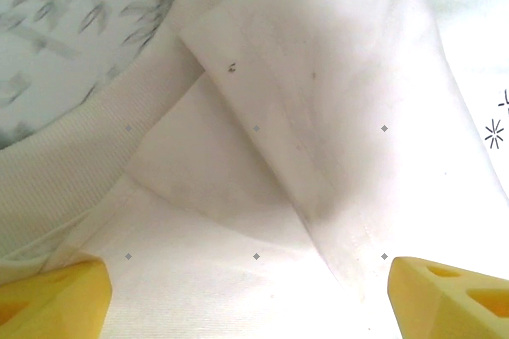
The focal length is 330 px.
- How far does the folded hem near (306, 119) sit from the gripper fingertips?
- Distance is 5.9 cm.
